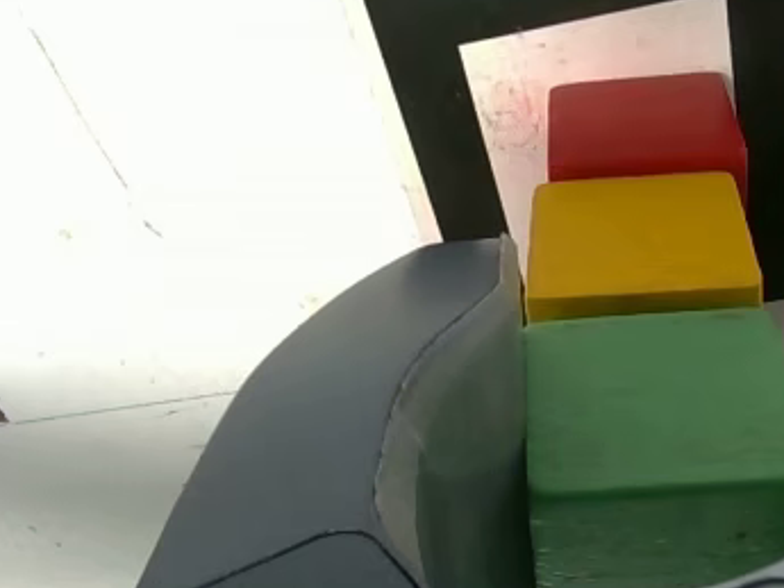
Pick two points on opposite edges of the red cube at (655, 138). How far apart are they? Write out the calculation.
Real size ≈ 4.0 cm
Endpoints: (548, 138), (741, 138)
Size in the image = 741 - 548 = 193 px
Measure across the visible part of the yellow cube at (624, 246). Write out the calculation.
Real size ≈ 3.9 cm
Endpoints: (531, 253), (749, 237)
Size in the image = √((749 - 531)² + (253 - 237)²) = 219 px
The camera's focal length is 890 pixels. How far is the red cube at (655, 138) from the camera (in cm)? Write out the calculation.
Depth = focal length · real size / size in the image = 890 · 4.0 / 193 = 18.4 cm
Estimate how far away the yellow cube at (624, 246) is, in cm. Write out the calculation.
Depth = focal length · real size / size in the image = 890 · 3.9 / 219 = 15.8 cm
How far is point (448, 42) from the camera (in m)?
0.206
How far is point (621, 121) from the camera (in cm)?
19.3
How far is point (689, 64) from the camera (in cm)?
20.7
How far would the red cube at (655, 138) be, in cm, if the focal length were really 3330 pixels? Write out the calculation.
Depth = focal length · real size / size in the image = 3330 · 4.0 / 193 = 69.0 cm
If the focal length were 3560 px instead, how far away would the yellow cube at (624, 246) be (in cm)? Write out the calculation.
Depth = focal length · real size / size in the image = 3560 · 3.9 / 219 = 63.4 cm
